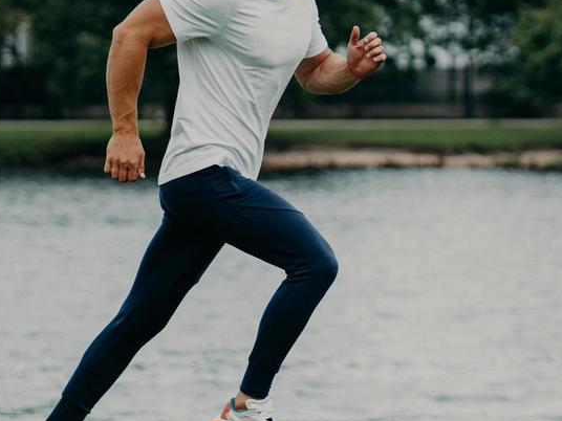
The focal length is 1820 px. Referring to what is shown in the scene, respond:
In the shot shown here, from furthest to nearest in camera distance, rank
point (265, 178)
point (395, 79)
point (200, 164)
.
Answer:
point (395, 79) > point (265, 178) > point (200, 164)

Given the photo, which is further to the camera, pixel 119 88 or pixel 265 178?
pixel 265 178

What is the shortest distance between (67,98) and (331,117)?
47.0ft

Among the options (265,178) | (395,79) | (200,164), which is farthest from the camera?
(395,79)

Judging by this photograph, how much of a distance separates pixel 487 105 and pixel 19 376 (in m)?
53.2

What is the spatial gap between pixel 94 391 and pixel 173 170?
1.07 metres

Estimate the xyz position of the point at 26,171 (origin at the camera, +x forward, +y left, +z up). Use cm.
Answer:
(5597, 765, 121)

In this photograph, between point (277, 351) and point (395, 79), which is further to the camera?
point (395, 79)

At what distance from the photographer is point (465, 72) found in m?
72.8

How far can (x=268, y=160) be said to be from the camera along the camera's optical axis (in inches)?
2243

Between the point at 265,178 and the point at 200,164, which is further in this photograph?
the point at 265,178

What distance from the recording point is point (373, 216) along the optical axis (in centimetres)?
4178

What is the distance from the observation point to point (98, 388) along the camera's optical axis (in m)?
7.94

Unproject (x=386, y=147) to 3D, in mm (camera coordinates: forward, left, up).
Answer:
(59999, -3472, 2092)

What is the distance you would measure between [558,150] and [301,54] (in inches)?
2059

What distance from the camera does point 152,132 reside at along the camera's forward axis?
200 ft

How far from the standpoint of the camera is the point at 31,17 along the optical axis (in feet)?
201

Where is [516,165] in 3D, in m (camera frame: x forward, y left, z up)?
(58.01, -7.54, 1.42)

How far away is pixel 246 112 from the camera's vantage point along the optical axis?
7654 millimetres

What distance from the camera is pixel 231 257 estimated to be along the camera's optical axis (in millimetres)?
35159

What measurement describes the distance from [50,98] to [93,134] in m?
8.21

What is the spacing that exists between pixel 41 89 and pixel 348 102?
1187 centimetres

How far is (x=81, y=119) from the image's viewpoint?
68.9 meters
